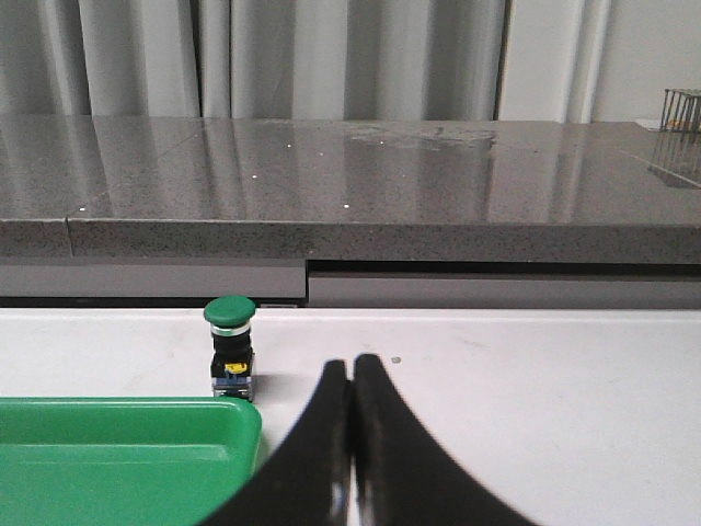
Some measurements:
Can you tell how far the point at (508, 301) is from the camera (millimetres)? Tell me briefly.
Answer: 570 millimeters or so.
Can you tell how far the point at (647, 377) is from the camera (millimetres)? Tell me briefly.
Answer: 464 millimeters or so.
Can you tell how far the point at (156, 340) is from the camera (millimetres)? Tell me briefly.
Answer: 506 millimeters or so.
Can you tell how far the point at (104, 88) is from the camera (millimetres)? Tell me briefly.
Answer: 1067 millimeters or so.
